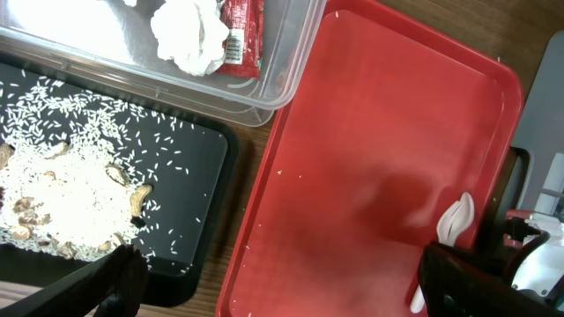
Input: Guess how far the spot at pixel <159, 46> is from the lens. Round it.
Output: 27 centimetres, roughly.
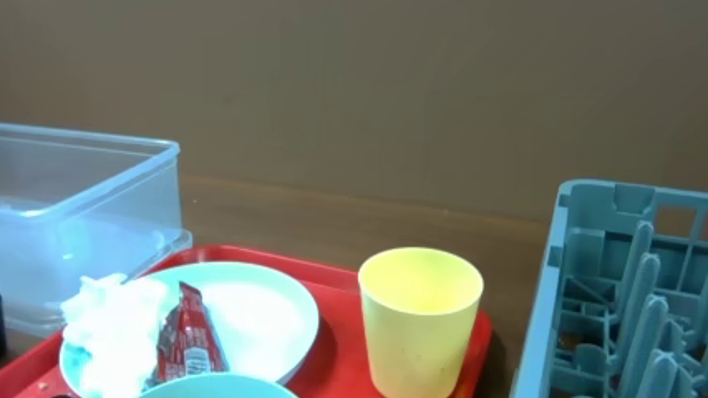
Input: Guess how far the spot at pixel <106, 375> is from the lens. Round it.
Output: 34 centimetres, roughly.
